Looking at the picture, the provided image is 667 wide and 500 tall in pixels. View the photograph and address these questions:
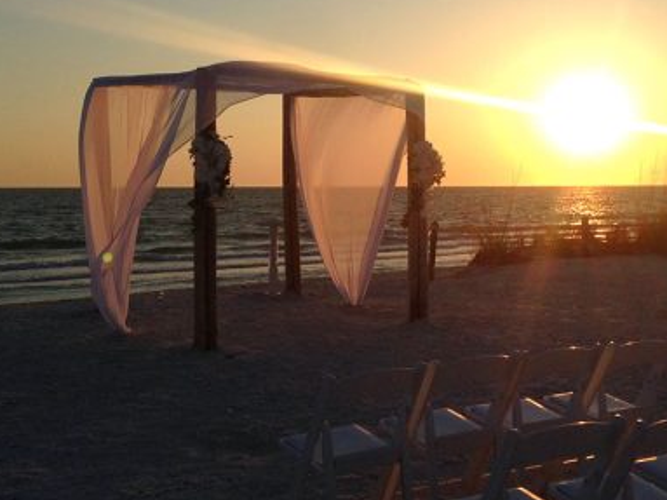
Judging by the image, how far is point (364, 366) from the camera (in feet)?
24.3

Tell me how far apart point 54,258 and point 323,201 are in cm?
1664

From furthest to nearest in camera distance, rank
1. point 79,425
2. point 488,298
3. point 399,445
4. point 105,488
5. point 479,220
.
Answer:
point 479,220 > point 488,298 > point 79,425 > point 105,488 > point 399,445

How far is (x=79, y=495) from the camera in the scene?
4.41 m

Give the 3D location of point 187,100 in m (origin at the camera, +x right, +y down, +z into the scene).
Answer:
(-1.35, -1.38, 8.03)

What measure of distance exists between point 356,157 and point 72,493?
254 inches

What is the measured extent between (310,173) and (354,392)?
7330 mm

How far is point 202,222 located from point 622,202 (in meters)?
74.7

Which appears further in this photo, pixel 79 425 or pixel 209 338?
pixel 209 338

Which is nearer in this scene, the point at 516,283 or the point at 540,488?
the point at 540,488

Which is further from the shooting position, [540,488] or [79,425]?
[79,425]

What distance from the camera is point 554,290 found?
1237cm

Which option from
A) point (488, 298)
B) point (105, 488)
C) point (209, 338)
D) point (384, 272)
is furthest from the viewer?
point (384, 272)

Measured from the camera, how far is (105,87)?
8.72 m

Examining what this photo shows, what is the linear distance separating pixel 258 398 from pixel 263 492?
1.96 m

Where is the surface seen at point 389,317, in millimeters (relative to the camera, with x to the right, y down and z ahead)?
(648, 782, 10094)

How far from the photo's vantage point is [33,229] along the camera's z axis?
133 ft

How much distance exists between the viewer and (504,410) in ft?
12.2

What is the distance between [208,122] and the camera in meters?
7.99

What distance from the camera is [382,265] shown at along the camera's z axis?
20091 mm

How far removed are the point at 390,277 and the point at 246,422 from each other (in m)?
9.56

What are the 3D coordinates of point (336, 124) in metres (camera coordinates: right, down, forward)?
(0.04, -1.49, 10.27)

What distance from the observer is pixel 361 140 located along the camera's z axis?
10.2 m
